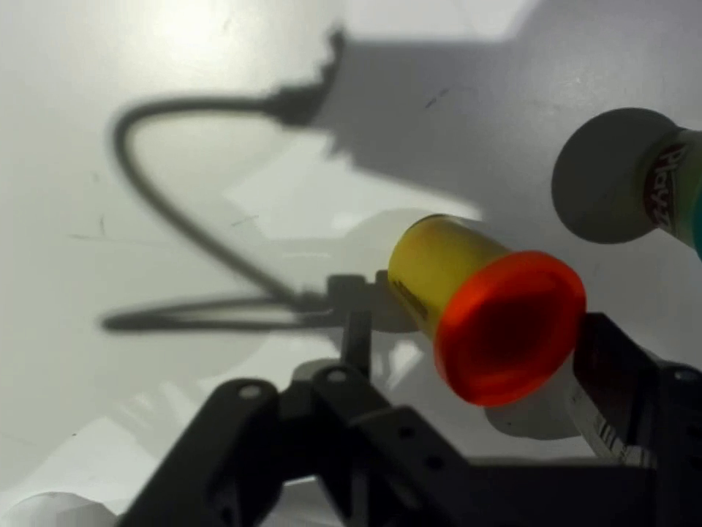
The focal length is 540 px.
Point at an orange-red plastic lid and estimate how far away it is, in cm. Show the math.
Pixel: (517, 306)
Opposite edges: (450, 386), (569, 267)
Size in pixels = √((569 − 450)² + (386 − 267)²) = 168 px
Real size ≈ 4.8 cm
Depth = focal length × real size / size in pixels = 540 × 4.8 / 168 = 15.4 cm
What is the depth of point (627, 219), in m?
0.213
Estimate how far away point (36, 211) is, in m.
0.194
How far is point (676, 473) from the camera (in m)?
0.084
